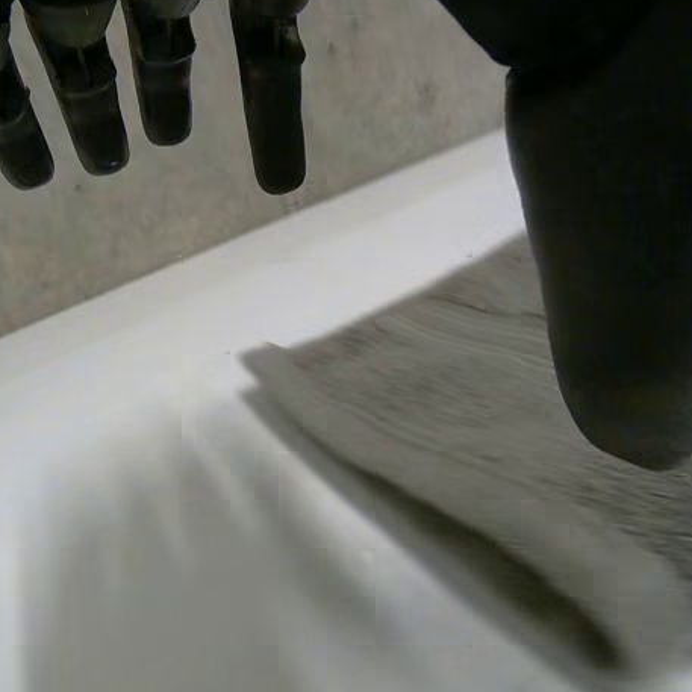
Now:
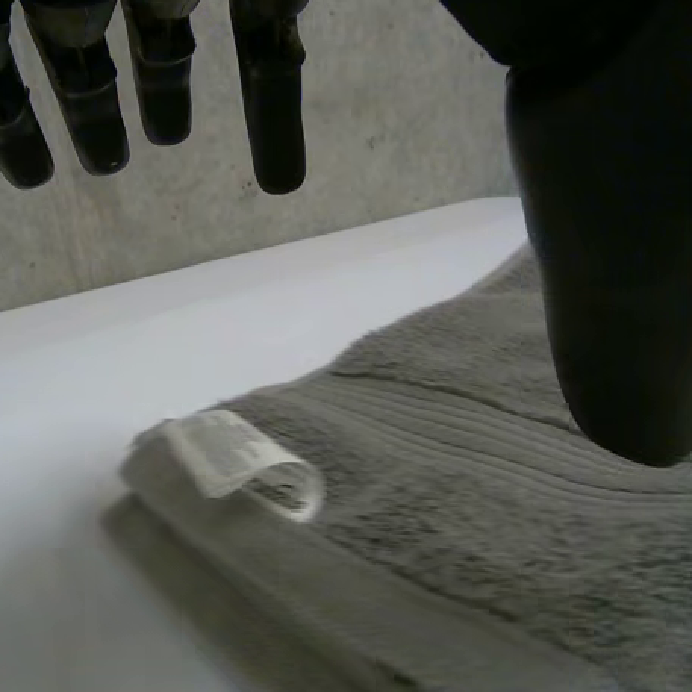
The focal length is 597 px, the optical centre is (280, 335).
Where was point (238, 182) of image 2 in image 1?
[415, 88]
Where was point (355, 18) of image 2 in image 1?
out of view
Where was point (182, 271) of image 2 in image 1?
[375, 183]
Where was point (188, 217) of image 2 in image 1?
[373, 131]
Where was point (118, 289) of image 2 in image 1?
[324, 207]
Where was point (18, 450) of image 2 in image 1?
[325, 326]
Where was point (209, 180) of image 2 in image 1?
[389, 91]
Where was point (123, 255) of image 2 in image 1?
[320, 176]
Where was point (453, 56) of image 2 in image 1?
out of view
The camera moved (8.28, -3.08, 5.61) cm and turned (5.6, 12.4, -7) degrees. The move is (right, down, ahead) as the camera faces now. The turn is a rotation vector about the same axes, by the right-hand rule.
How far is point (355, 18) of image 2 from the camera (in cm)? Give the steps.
Match in image 1: out of view, so can't triangulate
Estimated depth ≈ 74.0 cm
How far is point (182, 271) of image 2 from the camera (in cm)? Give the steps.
Match in image 1: (375, 183)
Lens distortion: small
Corrected for the turn = (375, 183) rotated by (-5.6, -12.4, 7) degrees = (258, 250)
Disparity in x = 258 - 182 = 76 px
Pixels from centre = 258 - 280 = -22 px
Depth = (focal length * move right - pixels from centre * move ahead) / disparity = (597 * 8.28 - (-22) * 5.61) / 76 = (4943.16 - (-123.42)) / 76 = 5066.58 / 76 = 66.7 cm
